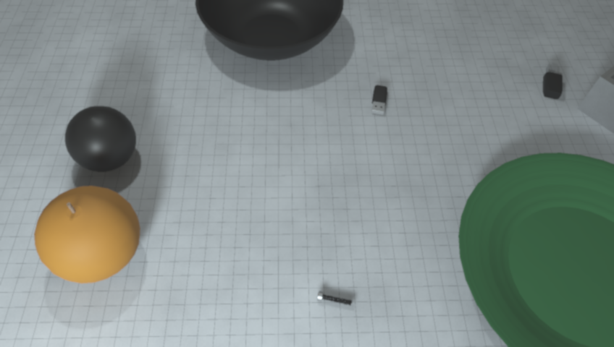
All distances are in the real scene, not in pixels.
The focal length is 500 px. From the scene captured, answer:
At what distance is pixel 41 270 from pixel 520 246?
384mm

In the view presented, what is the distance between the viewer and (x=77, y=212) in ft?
1.129

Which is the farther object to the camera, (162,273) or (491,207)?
(491,207)

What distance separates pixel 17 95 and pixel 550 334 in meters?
0.519

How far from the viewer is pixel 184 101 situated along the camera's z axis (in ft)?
1.621

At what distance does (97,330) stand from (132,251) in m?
0.063

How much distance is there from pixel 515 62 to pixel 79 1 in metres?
0.498

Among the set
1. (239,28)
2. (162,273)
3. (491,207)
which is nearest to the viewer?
(162,273)

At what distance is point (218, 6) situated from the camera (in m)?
0.543

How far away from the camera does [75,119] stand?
407mm

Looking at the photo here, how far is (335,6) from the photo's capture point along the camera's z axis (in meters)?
0.527

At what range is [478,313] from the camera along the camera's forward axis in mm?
383

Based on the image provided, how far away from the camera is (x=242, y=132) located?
474mm

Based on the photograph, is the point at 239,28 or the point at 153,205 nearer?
the point at 153,205

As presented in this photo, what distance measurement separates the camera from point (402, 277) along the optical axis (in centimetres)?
39.7

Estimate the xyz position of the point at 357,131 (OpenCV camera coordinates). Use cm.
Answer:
(4.8, -4.1, 48.1)

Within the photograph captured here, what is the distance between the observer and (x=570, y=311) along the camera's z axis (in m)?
0.382

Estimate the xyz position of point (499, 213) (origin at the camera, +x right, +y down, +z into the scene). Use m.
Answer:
(0.163, 0.034, 0.421)

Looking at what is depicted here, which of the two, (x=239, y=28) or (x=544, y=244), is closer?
(x=544, y=244)

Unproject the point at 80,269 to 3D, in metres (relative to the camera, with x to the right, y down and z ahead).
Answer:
(-0.156, 0.066, 0.343)

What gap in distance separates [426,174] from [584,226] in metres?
0.138

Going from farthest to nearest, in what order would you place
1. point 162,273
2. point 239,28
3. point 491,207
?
point 239,28, point 491,207, point 162,273

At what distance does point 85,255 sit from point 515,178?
35.0 cm
